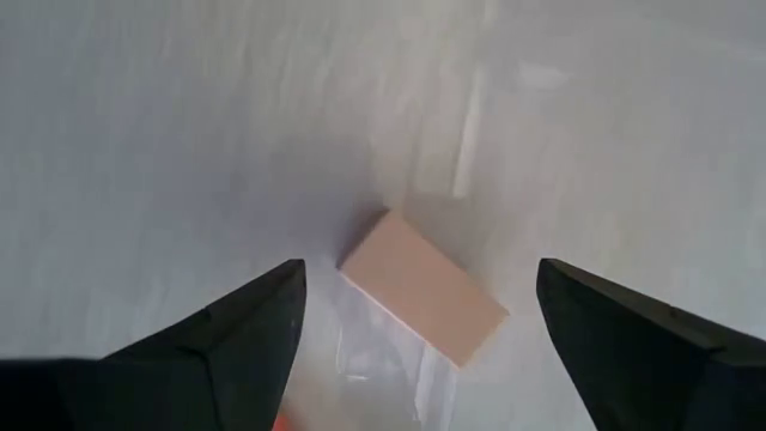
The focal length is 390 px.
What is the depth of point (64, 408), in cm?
3.6
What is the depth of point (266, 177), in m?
0.143
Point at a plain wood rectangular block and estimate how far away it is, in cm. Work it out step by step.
Pixel: (421, 287)
Endpoints: (363, 237), (486, 340)
Apparent size = √((486 − 363)² + (340 − 237)²) = 160 px
True size ≈ 6.1 cm
Distance from the camera = focal length × true size / apparent size = 390 × 6.1 / 160 = 14.9 cm
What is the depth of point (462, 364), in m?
0.147
